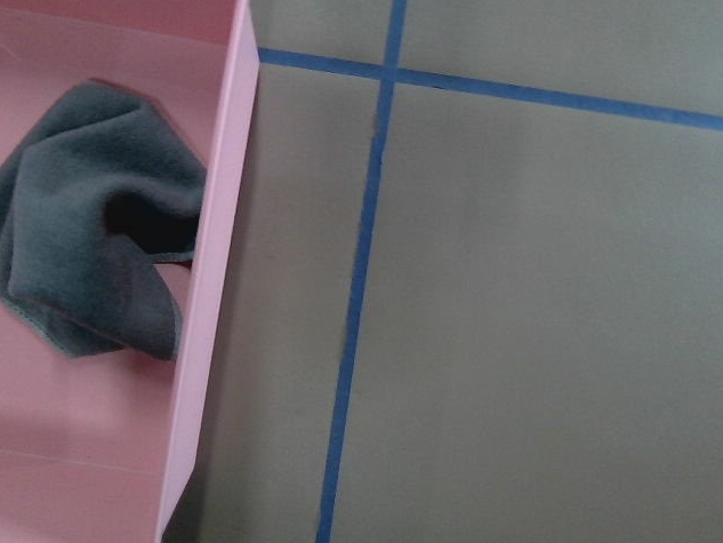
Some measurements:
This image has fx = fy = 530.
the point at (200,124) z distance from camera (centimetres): 36.7
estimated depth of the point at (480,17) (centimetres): 37.1
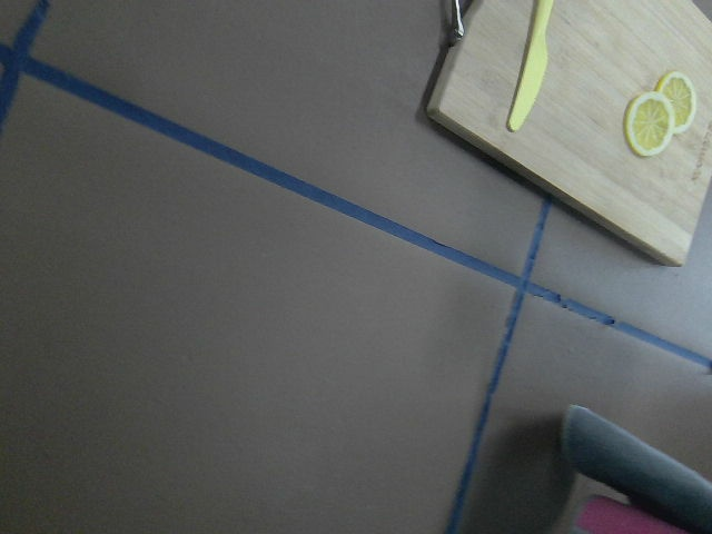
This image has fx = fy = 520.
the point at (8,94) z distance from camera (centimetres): 29.4
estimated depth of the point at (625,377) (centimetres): 47.0
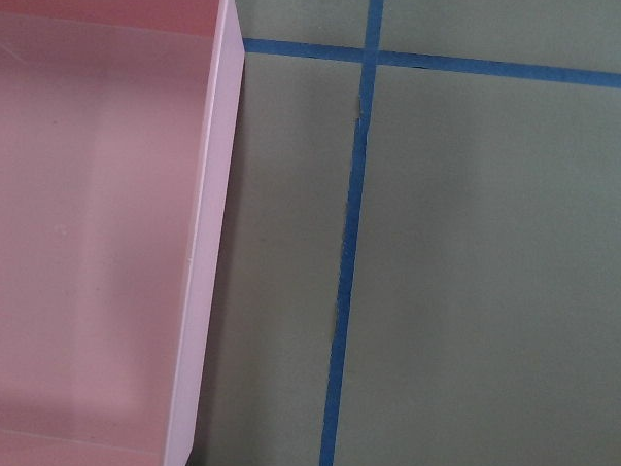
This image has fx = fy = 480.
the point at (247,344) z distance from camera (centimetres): 34.4
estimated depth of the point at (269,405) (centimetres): 34.4
